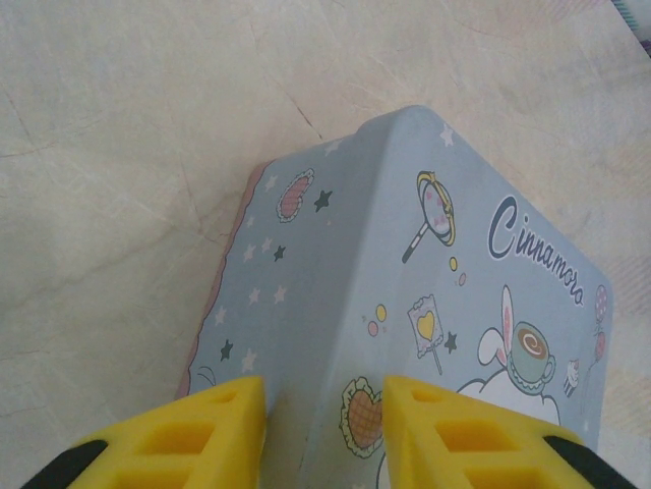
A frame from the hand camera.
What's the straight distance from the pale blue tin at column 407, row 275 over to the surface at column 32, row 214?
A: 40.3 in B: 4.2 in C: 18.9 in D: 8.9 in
B
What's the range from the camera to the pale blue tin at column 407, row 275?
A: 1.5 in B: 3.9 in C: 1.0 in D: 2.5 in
B
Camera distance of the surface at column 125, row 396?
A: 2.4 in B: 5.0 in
B
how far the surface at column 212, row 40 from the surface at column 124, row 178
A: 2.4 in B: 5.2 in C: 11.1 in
A
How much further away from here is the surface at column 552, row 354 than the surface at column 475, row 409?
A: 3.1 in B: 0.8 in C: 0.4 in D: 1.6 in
A
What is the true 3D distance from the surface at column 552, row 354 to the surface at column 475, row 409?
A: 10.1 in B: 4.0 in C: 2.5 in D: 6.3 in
B
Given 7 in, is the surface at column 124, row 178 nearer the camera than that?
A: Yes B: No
A
